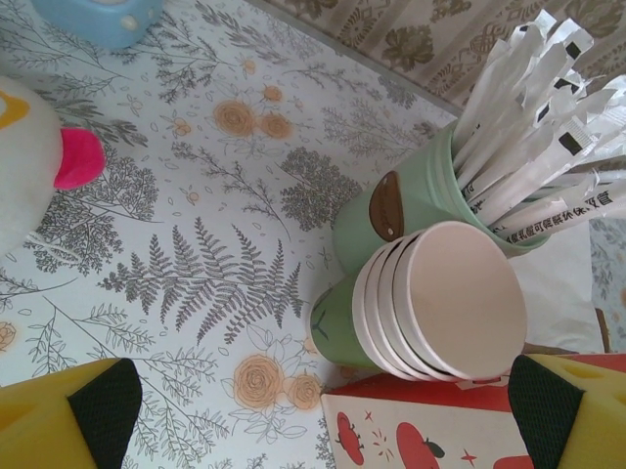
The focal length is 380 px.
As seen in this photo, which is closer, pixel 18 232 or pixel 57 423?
pixel 57 423

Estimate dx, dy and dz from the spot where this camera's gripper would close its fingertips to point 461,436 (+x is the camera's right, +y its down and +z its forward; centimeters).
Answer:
(7.0, 6.5, 9.3)

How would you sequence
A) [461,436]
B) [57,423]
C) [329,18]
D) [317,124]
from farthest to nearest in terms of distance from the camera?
[329,18], [317,124], [461,436], [57,423]

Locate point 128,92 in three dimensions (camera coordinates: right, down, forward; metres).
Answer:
(-0.163, -0.124, 0.327)

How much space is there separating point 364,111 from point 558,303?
0.303 metres

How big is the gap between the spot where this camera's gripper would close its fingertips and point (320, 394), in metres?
0.242

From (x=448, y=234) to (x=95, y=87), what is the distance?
304mm

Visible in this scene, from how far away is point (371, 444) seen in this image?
10.18 inches

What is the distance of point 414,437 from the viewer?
0.715ft

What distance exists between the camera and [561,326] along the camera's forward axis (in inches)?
15.21

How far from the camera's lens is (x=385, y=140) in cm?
44.5

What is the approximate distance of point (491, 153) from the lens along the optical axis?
209mm

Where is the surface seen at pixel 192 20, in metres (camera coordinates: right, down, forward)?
(-0.125, -0.217, 0.381)

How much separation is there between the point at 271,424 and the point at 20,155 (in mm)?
243

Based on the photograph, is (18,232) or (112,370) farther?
(18,232)

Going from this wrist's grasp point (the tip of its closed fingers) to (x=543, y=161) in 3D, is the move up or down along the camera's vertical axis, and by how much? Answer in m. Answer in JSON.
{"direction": "up", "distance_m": 0.068}

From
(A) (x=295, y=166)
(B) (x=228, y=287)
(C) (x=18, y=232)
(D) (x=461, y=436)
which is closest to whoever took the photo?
(D) (x=461, y=436)

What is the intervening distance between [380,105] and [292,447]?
0.376 metres

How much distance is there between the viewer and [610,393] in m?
0.070

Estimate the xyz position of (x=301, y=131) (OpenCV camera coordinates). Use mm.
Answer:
(-15, -108, 396)

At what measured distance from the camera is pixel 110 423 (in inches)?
3.28

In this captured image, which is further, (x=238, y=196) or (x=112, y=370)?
(x=238, y=196)

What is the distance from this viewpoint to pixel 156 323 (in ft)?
0.916

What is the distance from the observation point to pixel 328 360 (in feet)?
1.021

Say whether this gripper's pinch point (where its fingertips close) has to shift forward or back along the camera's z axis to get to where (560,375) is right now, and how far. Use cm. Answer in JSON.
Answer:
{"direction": "back", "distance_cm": 1.7}

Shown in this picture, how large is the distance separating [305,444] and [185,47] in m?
0.373

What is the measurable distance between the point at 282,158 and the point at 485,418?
27.9 cm
